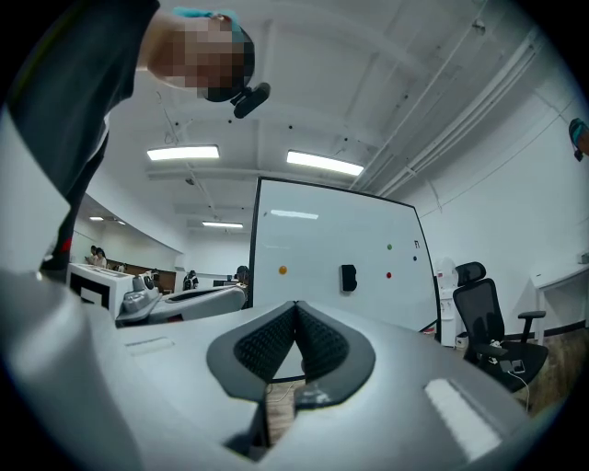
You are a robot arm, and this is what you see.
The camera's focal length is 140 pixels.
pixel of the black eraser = column 348, row 277
